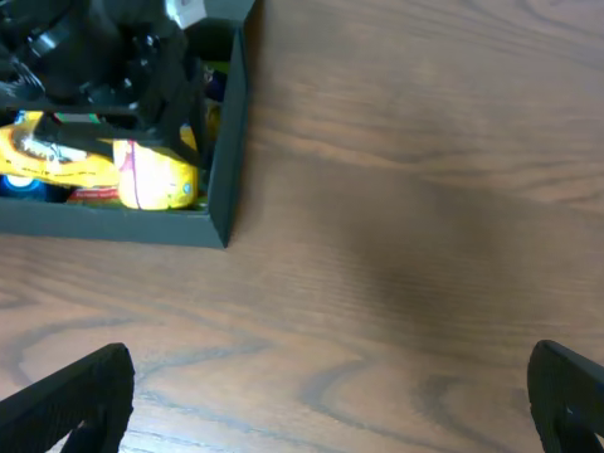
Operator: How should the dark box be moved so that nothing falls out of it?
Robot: Keep it level and move it slowly, since its top is open.
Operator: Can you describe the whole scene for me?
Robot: A dark open box sits at the upper left of a brown wooden surface, holding a jumble of items, several of them bright yellow. A bulky black object covers part of the box. Two black gripper fingers reach in from the bottom corners, and the rest of the wood is bare.
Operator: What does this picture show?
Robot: It shows a wooden surface with a dark box of colorful items in one corner, seen from above between two black gripper fingers.
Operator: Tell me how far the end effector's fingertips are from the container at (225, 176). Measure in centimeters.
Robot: 26.3
